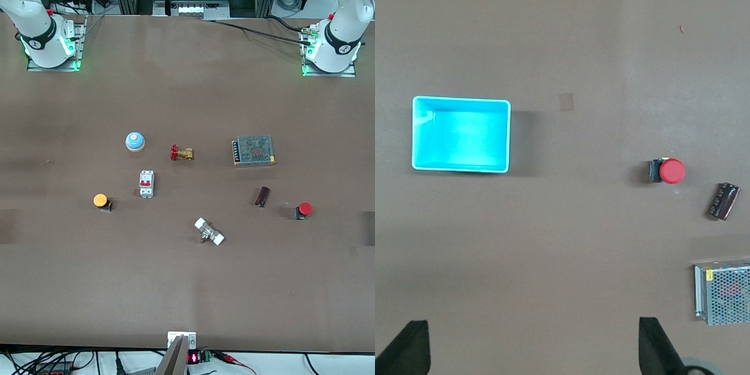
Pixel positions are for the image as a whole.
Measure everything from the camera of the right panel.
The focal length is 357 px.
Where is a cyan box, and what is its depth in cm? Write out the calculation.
Position in the image: (462, 135)
Opposite edges: (412, 133), (509, 137)
Size in the image = √((509 - 412)² + (137 - 133)²) = 97 px
Actual size ≈ 15.3 cm
Depth = focal length × actual size / size in the image = 357 × 15.3 / 97 = 56.3 cm
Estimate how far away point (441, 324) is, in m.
0.62
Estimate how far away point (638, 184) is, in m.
0.61
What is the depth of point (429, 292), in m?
0.62
